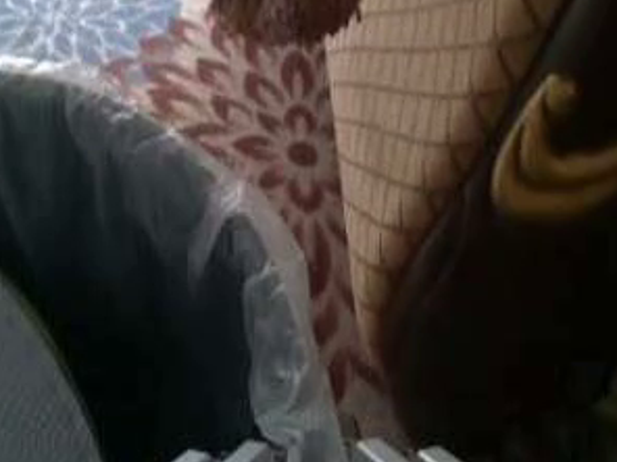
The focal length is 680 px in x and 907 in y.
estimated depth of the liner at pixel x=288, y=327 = 17.4 centimeters
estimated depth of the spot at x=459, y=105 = 46.2 centimeters
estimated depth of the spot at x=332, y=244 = 74.9 centimeters
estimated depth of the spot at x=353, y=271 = 58.7 centimeters
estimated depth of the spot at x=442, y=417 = 57.8 centimeters
